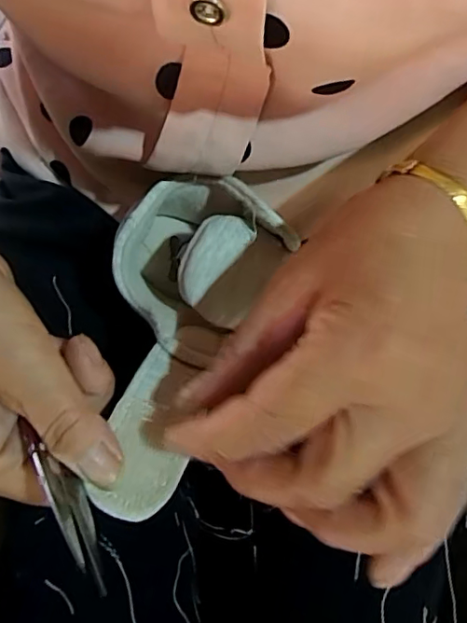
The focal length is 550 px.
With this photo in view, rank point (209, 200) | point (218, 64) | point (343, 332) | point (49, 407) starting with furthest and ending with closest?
point (209, 200), point (218, 64), point (49, 407), point (343, 332)

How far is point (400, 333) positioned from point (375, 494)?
52mm

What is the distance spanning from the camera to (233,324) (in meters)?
0.256

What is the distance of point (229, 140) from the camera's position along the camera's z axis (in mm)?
245

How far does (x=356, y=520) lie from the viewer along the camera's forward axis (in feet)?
0.575

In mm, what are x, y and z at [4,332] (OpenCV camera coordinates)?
(-80, 7, 191)

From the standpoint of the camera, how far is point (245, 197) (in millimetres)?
252

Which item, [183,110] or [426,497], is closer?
[426,497]

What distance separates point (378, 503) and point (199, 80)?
0.180m

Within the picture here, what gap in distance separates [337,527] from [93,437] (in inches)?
3.43

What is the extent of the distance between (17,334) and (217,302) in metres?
0.089

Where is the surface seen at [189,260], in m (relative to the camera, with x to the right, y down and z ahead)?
(-0.020, -0.023, 0.250)

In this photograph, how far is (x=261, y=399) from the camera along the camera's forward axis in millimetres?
169

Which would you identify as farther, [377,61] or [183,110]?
[183,110]

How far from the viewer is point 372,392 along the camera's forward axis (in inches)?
6.44

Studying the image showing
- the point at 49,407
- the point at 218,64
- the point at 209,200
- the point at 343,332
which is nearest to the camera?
the point at 343,332

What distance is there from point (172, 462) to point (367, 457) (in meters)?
0.077

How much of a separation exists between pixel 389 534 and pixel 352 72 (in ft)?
0.545

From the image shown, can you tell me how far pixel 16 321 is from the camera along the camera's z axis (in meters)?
0.195

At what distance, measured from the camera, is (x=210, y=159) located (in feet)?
0.815

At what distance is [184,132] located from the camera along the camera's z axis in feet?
0.788

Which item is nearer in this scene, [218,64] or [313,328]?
[313,328]

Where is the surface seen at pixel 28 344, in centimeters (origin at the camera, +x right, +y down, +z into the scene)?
(-7.2, 1.1, 19.3)
